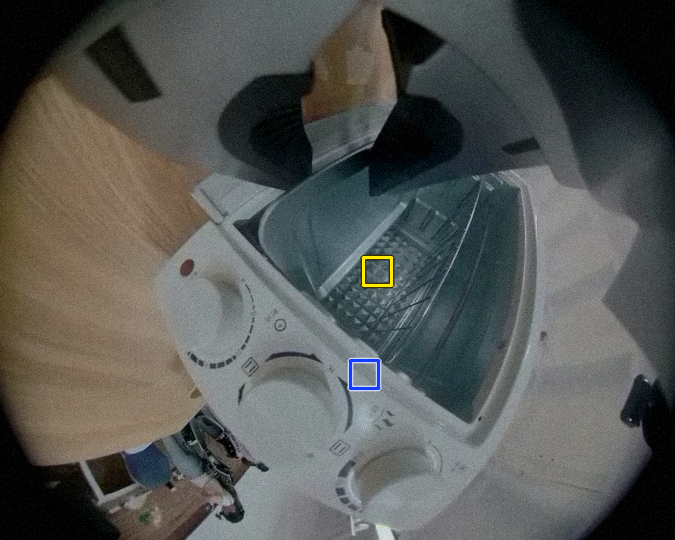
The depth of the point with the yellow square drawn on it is 0.354 m.
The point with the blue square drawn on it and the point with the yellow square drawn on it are 0.302 m apart.
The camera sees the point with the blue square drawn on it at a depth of 0.065 m.
